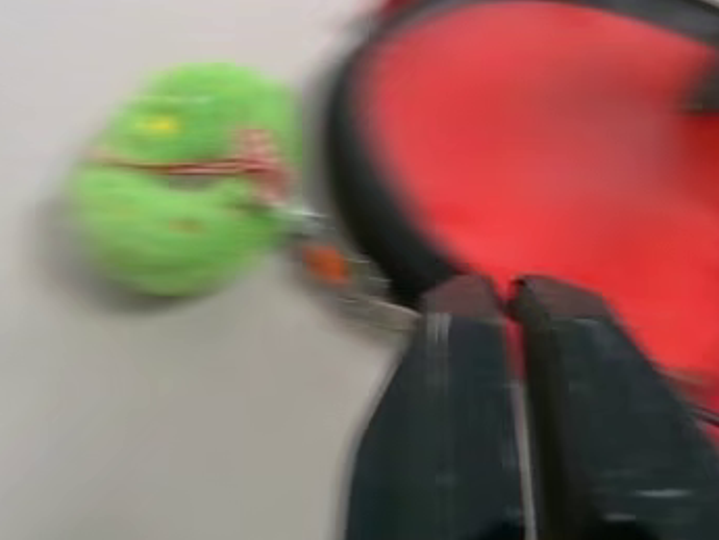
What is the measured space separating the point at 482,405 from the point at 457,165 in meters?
0.170

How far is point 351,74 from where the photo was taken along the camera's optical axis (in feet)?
0.828

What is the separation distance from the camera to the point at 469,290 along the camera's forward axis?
90 mm

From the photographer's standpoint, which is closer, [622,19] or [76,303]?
[76,303]

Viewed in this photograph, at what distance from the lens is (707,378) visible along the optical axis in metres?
0.194

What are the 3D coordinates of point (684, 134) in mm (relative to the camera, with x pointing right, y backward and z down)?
(102, -249, -43)

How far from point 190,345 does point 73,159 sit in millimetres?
70

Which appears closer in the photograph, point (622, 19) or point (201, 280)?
point (201, 280)

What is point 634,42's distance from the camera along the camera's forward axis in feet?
0.906

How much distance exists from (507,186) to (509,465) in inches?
6.74

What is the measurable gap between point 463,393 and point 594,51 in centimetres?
23.0

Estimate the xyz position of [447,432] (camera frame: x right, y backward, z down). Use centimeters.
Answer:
(0.7, -6.8, 1.3)

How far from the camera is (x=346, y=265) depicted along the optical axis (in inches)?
8.50

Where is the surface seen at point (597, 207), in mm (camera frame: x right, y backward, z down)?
(67, -226, -18)

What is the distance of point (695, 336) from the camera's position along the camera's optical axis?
0.201m

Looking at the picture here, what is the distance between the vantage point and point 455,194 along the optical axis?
22.6cm

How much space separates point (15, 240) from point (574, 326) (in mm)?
175

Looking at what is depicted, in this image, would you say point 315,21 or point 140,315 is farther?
point 315,21

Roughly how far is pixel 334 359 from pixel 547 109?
0.109 metres

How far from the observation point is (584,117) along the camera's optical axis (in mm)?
252

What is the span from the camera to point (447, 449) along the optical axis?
2.62 inches
